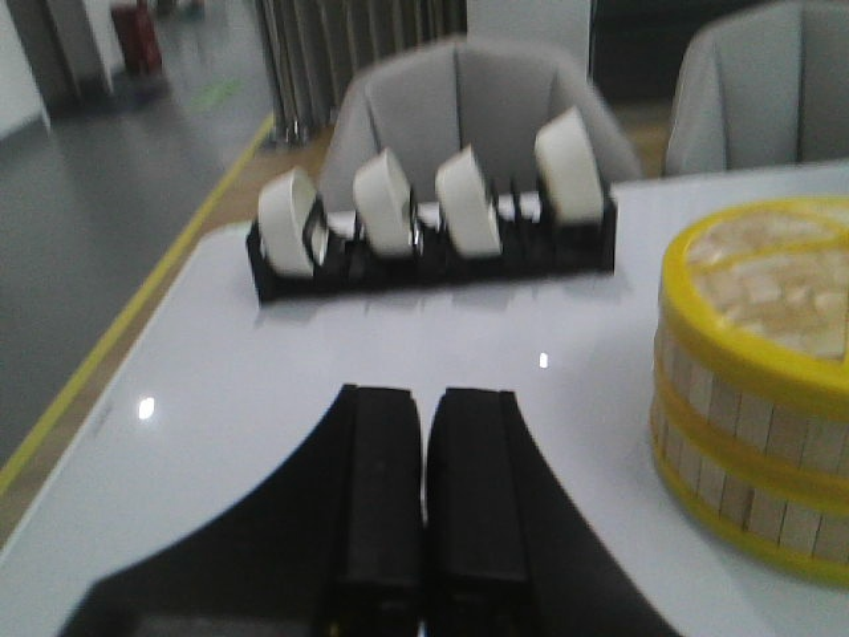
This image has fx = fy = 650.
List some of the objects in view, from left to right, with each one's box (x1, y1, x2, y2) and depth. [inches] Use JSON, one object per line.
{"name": "black rack", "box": [247, 184, 617, 304], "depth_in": 28.9}
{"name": "white cup", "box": [257, 167, 328, 277], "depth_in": 27.5}
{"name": "gray chair", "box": [318, 37, 641, 211], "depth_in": 40.5}
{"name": "white cup", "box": [353, 149, 413, 257], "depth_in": 27.5}
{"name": "white cup", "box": [435, 146, 501, 257], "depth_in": 27.1}
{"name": "white cup", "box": [535, 107, 604, 224], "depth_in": 26.8}
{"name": "round yellow wooden basket", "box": [650, 198, 849, 587], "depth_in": 14.7}
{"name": "gray chair", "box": [665, 1, 849, 175], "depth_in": 40.1}

